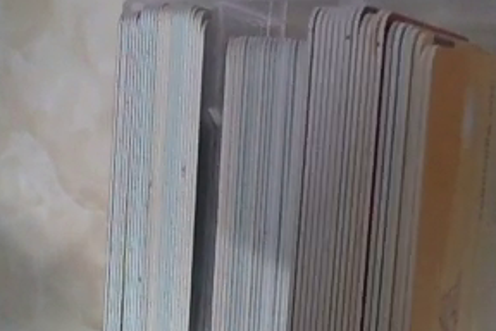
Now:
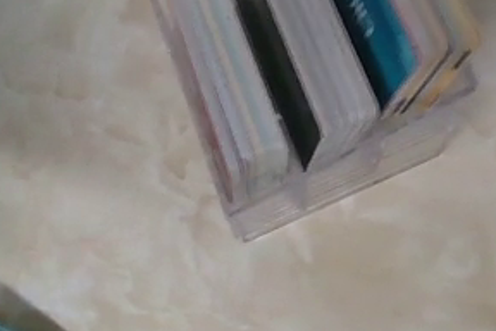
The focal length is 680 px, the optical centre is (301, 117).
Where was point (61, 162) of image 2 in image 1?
hidden
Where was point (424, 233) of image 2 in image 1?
out of view
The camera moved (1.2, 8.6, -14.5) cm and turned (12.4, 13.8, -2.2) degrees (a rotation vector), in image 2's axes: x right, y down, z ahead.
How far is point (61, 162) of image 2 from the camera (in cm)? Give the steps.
In image 1: hidden, so can't triangulate
Depth ~ 32.9 cm
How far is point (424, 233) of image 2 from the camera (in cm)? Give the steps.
In image 1: out of view, so can't triangulate
Depth ~ 26.6 cm
